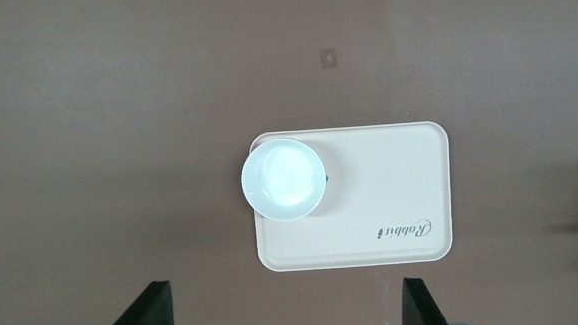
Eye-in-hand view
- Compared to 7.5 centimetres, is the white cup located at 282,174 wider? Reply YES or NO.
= YES
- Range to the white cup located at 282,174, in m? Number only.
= 0.592
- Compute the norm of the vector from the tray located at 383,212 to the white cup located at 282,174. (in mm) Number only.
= 169
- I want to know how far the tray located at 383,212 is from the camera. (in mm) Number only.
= 611
